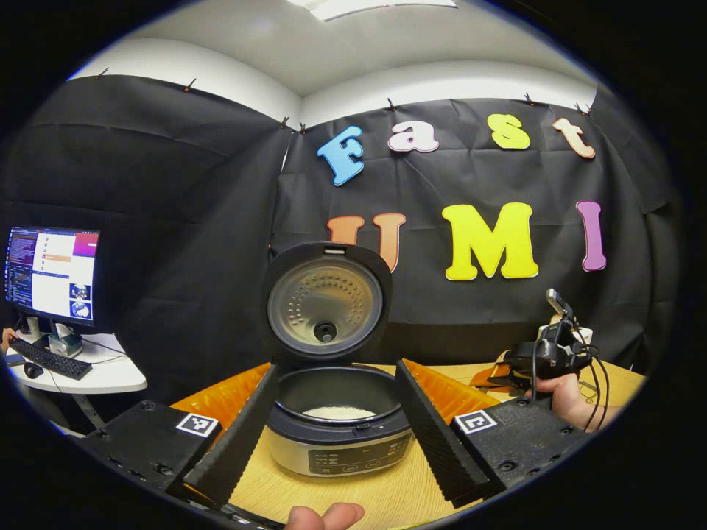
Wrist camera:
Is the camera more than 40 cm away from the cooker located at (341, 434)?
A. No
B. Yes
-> A
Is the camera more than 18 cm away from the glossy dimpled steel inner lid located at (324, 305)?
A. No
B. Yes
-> B
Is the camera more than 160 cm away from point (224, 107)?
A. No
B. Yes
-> A
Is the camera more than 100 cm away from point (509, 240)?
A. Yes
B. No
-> B
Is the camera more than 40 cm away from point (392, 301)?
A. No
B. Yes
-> B
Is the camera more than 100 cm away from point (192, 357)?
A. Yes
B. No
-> B
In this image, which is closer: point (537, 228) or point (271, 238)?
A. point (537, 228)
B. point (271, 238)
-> A
